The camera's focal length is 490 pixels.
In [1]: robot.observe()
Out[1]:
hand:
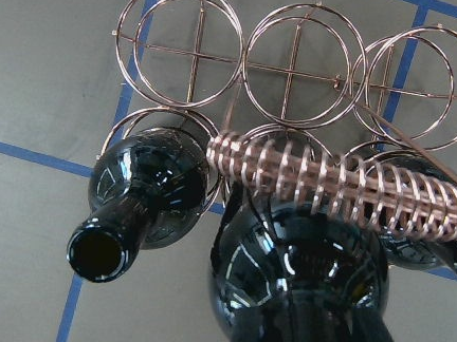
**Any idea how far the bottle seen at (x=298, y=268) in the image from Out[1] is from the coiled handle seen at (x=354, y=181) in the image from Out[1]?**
0.045 m

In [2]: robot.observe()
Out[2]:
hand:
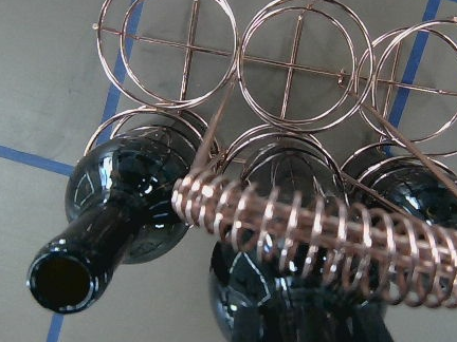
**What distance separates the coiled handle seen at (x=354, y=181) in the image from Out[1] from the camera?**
0.136 m

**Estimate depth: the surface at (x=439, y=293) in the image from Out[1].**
0.471 m

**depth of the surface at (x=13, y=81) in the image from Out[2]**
0.431 m

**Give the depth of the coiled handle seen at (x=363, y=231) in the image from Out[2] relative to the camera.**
0.115 m

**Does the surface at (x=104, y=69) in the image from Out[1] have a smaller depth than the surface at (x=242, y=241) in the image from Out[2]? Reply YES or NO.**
NO

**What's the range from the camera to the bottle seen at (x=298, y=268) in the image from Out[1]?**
0.167 m

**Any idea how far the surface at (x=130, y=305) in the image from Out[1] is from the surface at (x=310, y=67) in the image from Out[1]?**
0.286 m

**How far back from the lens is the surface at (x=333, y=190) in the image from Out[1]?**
0.135 m

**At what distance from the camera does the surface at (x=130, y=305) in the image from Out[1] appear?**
0.491 m

